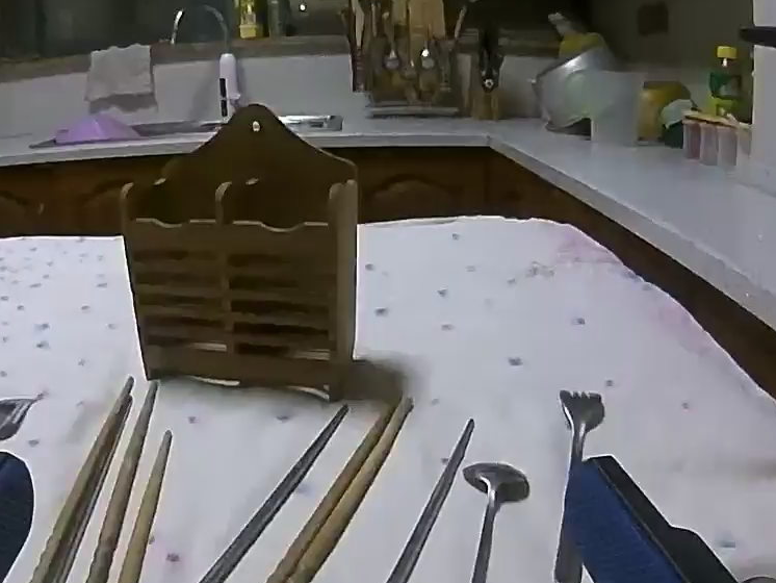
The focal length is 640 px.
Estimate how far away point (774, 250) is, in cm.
50.3
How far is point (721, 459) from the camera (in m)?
0.30
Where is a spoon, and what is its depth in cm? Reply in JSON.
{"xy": [498, 480], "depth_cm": 31.5}
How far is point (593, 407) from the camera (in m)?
0.37
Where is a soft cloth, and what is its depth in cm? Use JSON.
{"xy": [123, 72], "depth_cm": 193.7}
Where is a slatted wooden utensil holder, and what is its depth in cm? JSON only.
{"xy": [243, 236], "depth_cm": 39.5}
